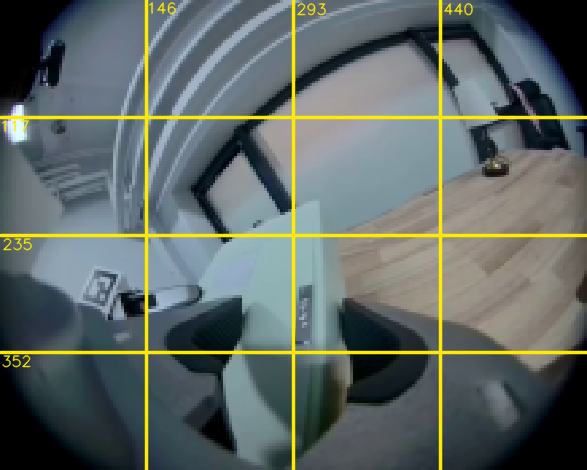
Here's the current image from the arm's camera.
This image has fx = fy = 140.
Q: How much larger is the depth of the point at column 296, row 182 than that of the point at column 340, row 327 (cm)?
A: 93.5 centimeters.
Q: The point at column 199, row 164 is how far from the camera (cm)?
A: 102.7 centimeters.
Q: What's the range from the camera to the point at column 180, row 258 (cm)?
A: 146.6 centimeters.
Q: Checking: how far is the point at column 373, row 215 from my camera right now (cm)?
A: 92.2 centimeters.
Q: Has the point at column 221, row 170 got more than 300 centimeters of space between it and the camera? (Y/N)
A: N.
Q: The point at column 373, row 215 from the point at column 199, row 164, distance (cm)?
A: 150.6 centimeters.
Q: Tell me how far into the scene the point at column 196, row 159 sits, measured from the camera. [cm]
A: 94.0 centimeters.
